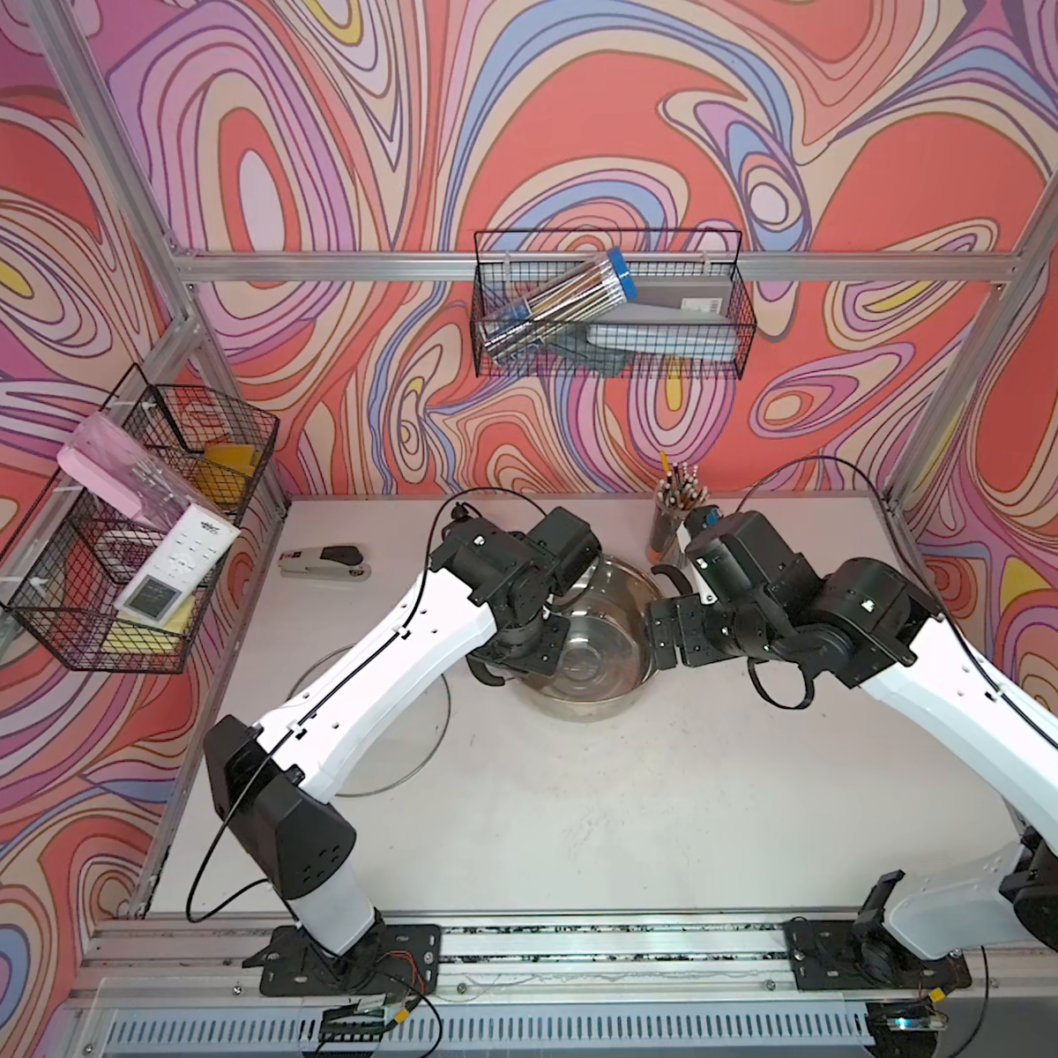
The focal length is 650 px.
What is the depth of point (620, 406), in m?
1.118
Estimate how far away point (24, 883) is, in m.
0.675
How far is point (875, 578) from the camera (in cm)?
46.1
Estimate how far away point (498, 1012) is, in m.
0.722
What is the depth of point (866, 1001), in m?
0.729
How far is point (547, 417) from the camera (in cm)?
113.6
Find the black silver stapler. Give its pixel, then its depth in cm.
(327, 562), 107.6 cm
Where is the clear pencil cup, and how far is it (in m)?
(681, 489), 1.006 m
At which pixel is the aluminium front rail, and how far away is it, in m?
(622, 989), 0.737 m
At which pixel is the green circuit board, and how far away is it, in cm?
(350, 1022), 73.5 cm
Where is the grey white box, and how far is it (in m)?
(670, 318), 0.893 m
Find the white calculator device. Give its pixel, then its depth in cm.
(197, 544), 69.3 cm
